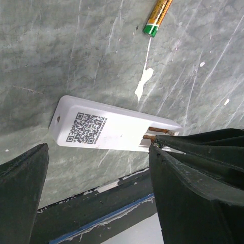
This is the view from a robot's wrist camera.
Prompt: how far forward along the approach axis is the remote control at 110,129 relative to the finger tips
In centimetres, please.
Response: 3.2

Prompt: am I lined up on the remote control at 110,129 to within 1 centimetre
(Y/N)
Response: N

